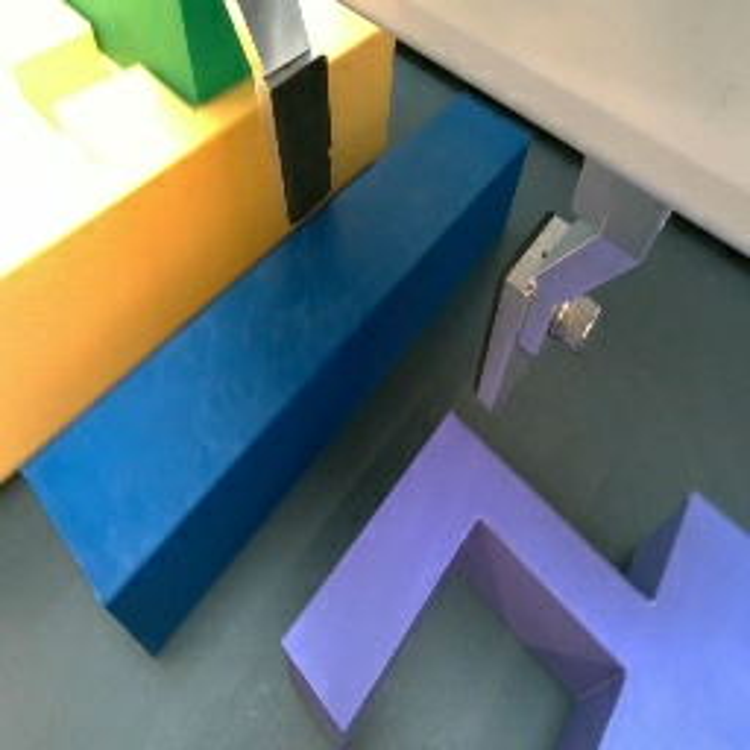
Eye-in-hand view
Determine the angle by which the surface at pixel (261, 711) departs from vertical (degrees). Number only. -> 90
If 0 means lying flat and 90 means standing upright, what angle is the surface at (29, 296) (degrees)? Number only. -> 90
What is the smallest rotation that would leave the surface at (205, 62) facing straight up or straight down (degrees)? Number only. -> 90
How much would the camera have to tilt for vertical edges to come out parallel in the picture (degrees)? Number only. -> 52
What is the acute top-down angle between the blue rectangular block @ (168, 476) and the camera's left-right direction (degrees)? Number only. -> 50
